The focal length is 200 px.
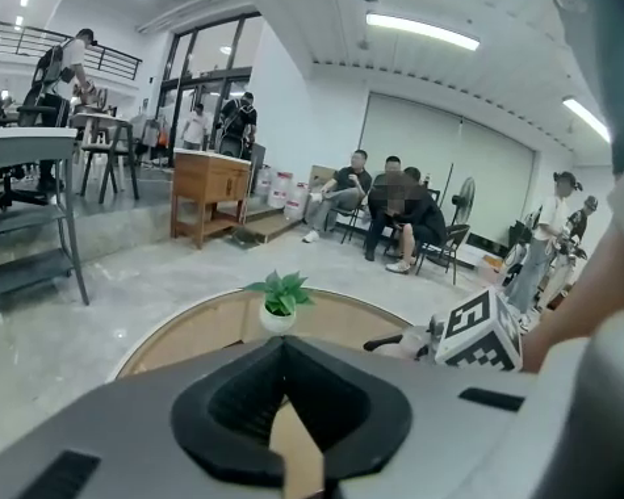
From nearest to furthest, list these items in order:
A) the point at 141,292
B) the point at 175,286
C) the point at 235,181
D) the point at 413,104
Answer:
the point at 141,292
the point at 175,286
the point at 235,181
the point at 413,104

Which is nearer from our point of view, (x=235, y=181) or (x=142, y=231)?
(x=142, y=231)

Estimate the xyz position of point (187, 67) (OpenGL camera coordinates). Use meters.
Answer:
(-3.187, 4.944, -3.407)

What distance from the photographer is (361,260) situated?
2.199 metres

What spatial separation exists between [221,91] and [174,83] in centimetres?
195.5

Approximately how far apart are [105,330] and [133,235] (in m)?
0.849

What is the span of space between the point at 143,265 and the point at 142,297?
0.334 m

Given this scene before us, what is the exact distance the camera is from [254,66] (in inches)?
113.94

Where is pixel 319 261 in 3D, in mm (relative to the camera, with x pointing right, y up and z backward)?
(74, -117, -1862)

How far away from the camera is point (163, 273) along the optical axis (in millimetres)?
982

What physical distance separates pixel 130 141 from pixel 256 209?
1580mm

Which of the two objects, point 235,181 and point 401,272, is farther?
point 401,272

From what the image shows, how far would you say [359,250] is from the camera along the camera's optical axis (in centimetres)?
258.7

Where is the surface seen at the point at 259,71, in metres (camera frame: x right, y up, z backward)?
(-0.902, 3.485, -2.918)

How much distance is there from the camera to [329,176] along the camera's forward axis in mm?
3253

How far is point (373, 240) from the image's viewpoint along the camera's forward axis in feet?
7.818

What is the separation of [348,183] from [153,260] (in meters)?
2.356

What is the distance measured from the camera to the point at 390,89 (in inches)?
105.76

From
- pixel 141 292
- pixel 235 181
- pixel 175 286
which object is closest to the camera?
pixel 141 292

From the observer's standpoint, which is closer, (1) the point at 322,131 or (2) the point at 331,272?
(2) the point at 331,272

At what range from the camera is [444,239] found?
6.484 ft

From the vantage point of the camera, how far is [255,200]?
2759 mm

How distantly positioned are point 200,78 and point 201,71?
24.8 cm
